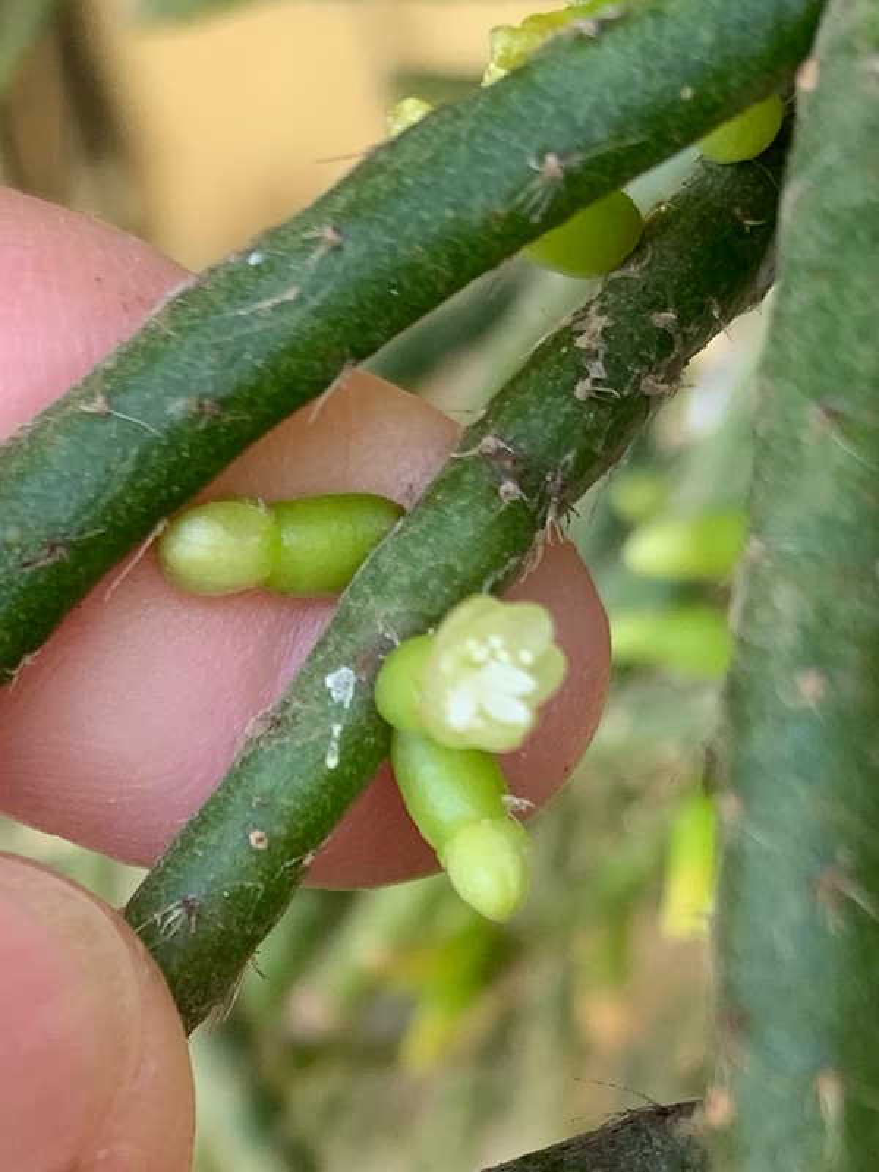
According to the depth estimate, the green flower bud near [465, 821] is 2.9 inches from the camera.
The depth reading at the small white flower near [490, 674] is 2.8 inches.
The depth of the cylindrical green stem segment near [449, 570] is 3.0 inches.
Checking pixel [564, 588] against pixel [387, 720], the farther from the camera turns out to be pixel [564, 588].
